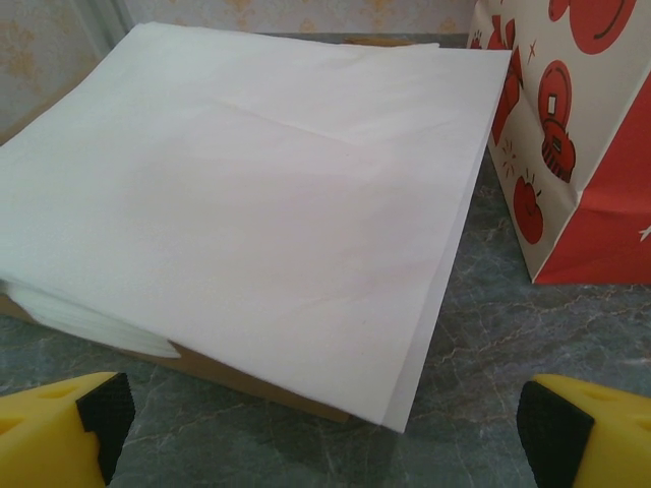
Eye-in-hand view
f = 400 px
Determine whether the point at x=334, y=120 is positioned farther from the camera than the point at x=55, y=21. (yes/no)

no

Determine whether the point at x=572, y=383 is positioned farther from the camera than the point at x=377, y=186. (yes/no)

no

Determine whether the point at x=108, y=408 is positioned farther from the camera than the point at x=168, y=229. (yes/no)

no

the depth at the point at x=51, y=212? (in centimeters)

17

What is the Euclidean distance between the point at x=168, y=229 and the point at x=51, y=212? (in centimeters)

6

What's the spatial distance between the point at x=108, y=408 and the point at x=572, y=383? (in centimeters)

10

